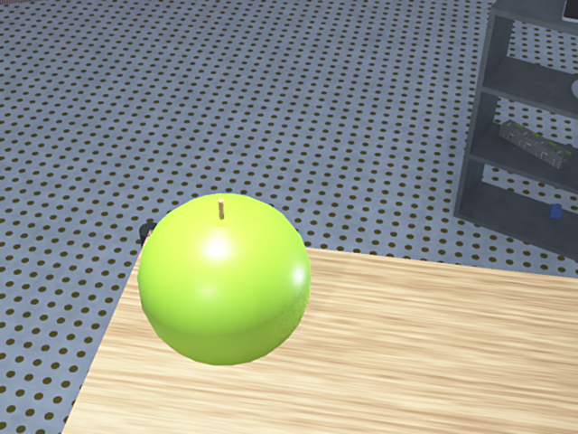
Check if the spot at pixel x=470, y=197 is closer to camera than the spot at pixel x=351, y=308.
no

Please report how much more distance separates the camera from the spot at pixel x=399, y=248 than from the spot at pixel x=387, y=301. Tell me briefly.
Depth difference is 1.941 m.

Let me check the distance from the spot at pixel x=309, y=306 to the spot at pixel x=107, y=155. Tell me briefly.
Around 2.356 m.

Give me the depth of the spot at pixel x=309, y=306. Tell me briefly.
Its depth is about 0.430 m.

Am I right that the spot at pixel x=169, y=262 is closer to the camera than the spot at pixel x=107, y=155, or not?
yes

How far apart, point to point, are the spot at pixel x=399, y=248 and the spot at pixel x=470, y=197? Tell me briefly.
Approximately 0.317 m.

